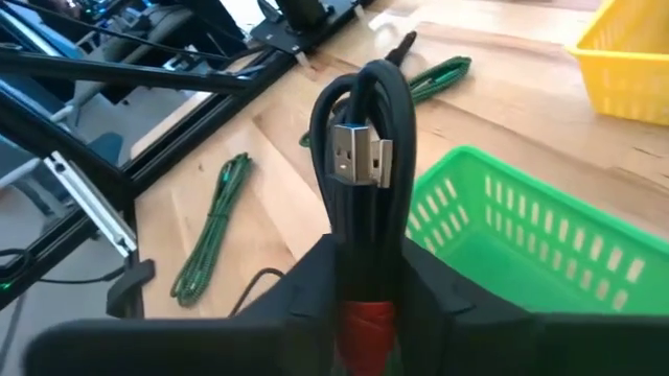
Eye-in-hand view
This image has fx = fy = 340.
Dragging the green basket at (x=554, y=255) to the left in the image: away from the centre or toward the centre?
toward the centre
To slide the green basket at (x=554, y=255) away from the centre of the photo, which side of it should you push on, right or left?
left
